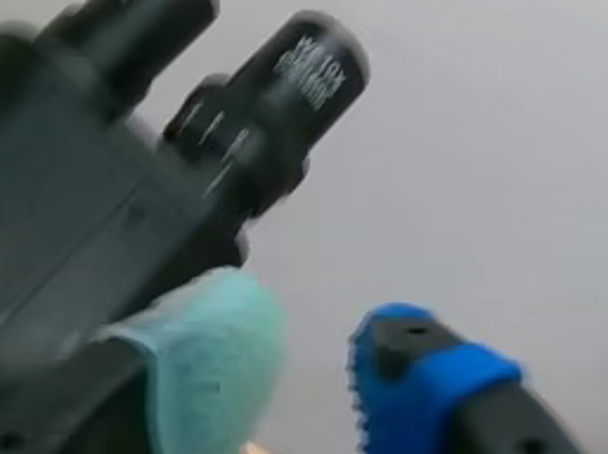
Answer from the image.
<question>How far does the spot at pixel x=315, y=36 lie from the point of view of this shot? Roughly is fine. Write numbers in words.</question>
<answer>two hundred fifty millimetres</answer>
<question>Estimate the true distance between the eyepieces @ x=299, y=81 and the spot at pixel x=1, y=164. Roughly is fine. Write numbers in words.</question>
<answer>seventy-seven millimetres</answer>
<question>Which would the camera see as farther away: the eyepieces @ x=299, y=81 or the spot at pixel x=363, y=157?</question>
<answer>the spot at pixel x=363, y=157</answer>
